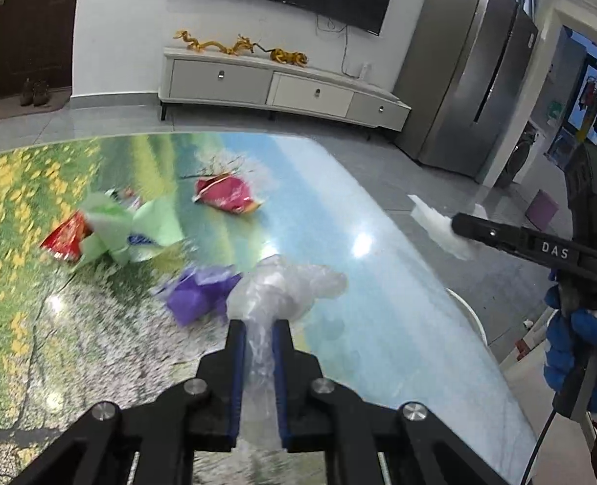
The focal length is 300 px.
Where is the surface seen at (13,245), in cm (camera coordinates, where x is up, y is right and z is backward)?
(-0.1, -26.1, -18.2)

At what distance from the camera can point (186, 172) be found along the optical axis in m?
0.337

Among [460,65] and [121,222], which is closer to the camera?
[121,222]

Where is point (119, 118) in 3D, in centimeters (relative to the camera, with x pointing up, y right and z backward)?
(75.0, -102.6, -141.9)

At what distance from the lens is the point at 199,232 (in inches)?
10.65

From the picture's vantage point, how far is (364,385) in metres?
0.205

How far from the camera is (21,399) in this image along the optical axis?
10.8 cm

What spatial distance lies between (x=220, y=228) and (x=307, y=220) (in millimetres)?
101

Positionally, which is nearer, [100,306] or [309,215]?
[100,306]

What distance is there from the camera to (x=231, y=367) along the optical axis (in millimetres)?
85

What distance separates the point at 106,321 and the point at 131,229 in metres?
0.072

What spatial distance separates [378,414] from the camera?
0.071 m

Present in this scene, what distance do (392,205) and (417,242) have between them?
0.277 metres

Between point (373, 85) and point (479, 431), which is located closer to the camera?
point (479, 431)

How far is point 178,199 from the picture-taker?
0.972ft

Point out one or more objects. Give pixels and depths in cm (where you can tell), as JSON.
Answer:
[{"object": "pink packet", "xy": [227, 194], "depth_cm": 29.2}, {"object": "crumpled clear plastic bag", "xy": [284, 287]}, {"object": "purple wrapper", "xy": [198, 294], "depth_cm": 19.0}]

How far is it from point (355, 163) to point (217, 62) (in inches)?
40.02

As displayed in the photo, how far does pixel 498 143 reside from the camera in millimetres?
2329
